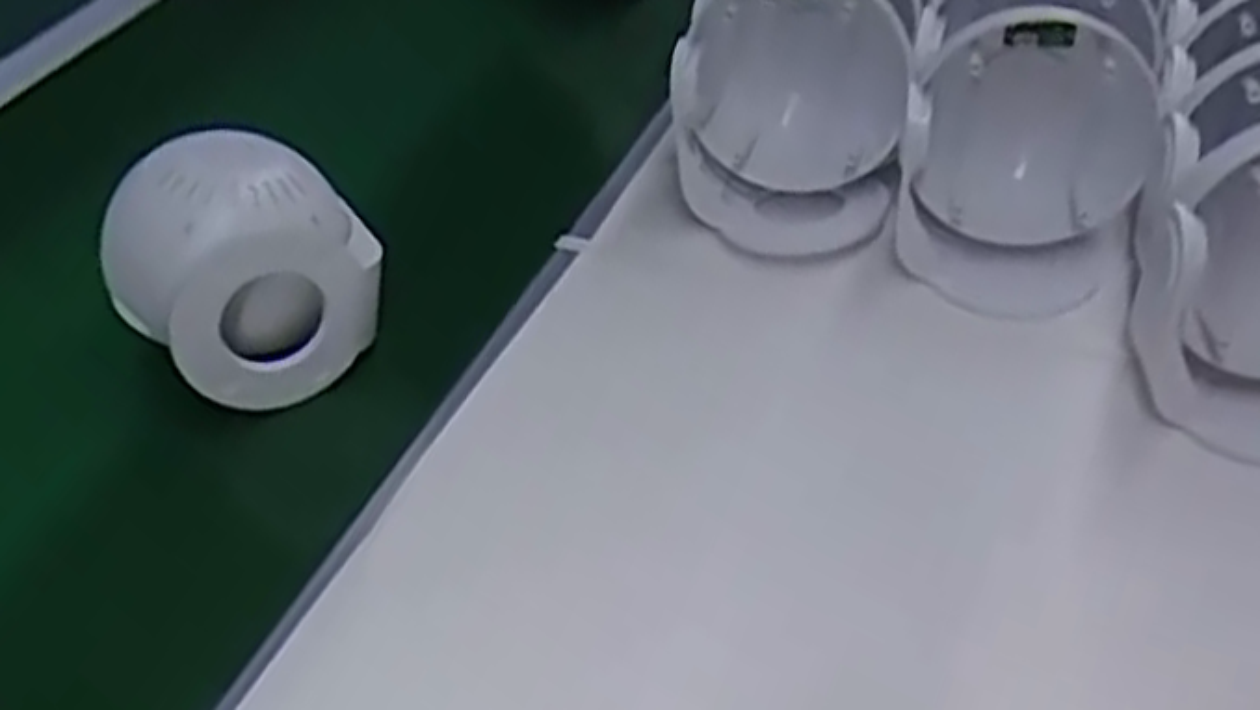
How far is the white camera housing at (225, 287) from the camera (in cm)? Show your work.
Edges: (135, 163), (347, 370)
Actual span ≈ 13.3 cm
Span in pixels = √((347 - 135)² + (370 - 163)²) = 296 px
Focal length ≈ 1300 px
Distance from the camera = focal length · actual span / span in pixels = 1300 · 13.3 / 296 = 58.4 cm
